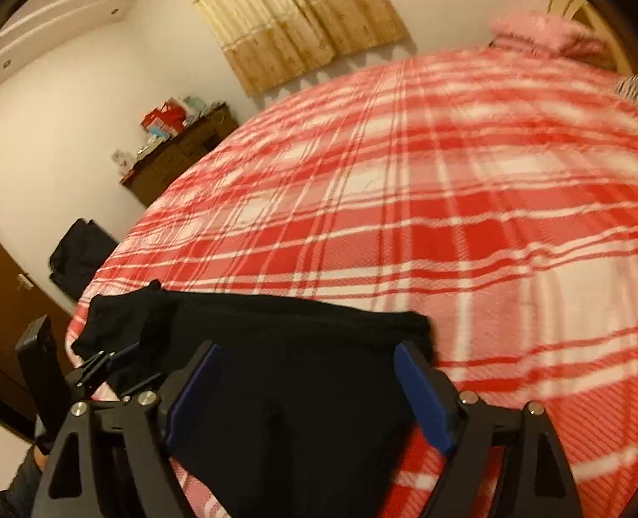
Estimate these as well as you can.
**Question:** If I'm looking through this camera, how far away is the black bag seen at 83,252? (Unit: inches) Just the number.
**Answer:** 56.8

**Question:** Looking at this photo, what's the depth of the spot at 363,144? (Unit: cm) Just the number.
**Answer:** 34.3

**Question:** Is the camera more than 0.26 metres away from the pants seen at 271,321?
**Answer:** No

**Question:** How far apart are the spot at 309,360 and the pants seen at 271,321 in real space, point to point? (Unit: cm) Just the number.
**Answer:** 3.9

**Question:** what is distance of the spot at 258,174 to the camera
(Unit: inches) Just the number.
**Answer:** 17.7

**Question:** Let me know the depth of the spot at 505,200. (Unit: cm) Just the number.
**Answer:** 16.2

